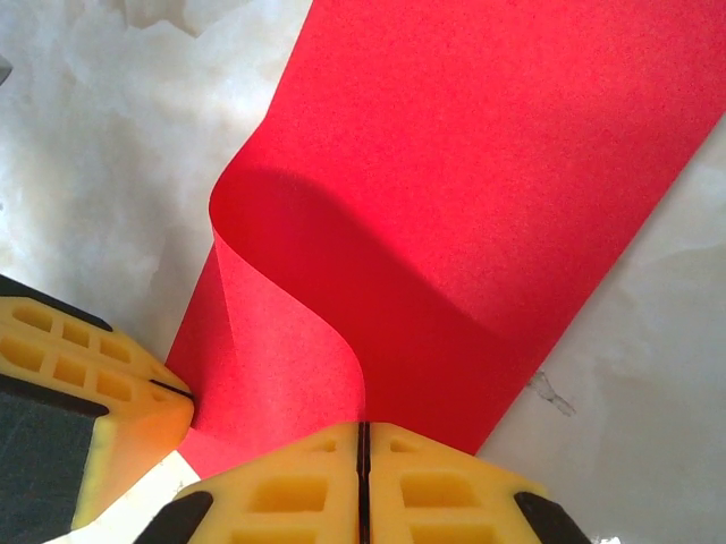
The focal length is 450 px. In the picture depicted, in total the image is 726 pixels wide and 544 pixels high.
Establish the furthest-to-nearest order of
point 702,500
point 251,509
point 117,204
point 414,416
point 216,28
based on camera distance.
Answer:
point 117,204 > point 216,28 > point 414,416 > point 702,500 > point 251,509

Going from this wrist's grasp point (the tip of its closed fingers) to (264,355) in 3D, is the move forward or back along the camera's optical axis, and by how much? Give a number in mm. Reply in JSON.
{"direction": "forward", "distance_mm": 38}

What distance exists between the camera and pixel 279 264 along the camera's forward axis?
0.411 feet

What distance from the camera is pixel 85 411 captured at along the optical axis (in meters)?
0.10

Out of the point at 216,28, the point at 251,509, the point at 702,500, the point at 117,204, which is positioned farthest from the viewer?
the point at 117,204

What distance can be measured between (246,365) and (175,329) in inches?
1.29

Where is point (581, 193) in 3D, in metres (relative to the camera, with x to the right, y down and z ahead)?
(0.044, -0.017, 0.089)

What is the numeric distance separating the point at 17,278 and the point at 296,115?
0.529ft

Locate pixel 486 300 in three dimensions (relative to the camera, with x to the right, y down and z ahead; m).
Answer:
(0.027, 0.005, 0.099)

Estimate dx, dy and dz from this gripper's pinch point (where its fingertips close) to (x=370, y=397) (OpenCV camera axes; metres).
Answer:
(0.001, -0.004, 0.021)

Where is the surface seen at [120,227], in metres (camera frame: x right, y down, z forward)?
(-0.087, -0.018, 0.159)

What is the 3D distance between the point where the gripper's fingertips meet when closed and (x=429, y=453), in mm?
22

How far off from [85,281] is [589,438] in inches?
6.95

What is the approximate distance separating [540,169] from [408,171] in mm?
29

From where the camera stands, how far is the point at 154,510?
6.33 inches

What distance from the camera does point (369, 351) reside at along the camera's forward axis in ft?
0.37

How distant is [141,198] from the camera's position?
0.15m

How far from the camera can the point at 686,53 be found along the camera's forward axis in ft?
0.26

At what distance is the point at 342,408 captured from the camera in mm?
119

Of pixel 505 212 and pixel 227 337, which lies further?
pixel 227 337

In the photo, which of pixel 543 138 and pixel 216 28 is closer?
pixel 543 138

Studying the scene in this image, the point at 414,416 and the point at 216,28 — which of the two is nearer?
the point at 414,416

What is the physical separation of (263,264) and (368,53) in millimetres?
62

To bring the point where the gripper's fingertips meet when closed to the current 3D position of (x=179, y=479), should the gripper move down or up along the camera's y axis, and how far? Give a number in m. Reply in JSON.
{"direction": "down", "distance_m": 0.035}

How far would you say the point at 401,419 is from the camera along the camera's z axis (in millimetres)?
110

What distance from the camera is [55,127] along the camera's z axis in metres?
0.17

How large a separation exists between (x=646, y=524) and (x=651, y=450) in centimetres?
1.5
